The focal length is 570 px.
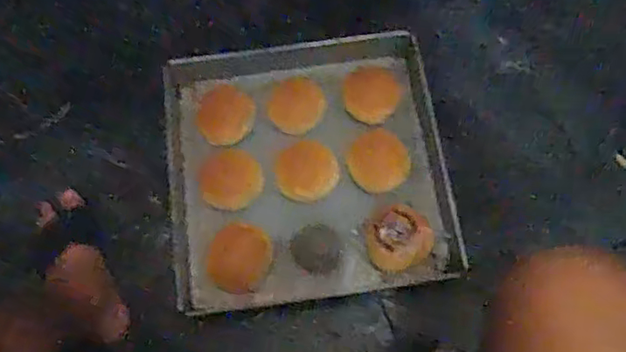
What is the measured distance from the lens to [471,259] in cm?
87.2

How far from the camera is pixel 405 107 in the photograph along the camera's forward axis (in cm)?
96.8

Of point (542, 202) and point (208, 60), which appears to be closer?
point (542, 202)

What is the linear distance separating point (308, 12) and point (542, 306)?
24.00 inches

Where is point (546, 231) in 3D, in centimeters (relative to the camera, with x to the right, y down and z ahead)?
(34.3, 8.1, 83.4)

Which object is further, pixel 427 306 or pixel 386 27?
pixel 386 27

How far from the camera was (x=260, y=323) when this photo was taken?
2.854 feet

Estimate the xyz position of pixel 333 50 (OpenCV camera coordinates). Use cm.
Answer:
(3.6, -22.1, 100.1)

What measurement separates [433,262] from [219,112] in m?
0.424

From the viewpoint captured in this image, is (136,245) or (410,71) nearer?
(136,245)

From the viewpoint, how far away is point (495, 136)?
897mm

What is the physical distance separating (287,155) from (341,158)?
0.300 ft

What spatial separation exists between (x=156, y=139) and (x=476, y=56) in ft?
1.768

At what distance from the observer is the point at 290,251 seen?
0.909 m

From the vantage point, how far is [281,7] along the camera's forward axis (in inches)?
39.21

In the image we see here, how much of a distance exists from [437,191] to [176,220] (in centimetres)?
41.8

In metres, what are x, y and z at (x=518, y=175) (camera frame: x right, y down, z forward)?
(0.312, -0.001, 0.863)

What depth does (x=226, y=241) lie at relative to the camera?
0.904 m

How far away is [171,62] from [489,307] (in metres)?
0.637

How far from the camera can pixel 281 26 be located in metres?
0.999

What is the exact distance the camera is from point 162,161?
91.3 cm
